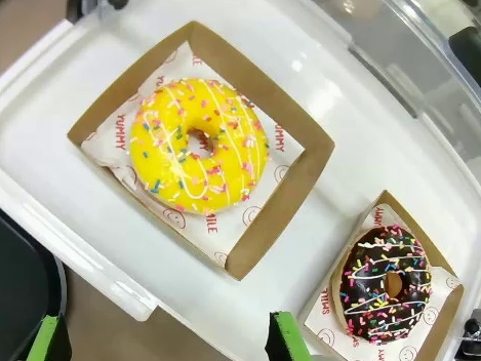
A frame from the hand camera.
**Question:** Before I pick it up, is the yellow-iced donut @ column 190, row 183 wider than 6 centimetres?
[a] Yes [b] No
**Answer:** a

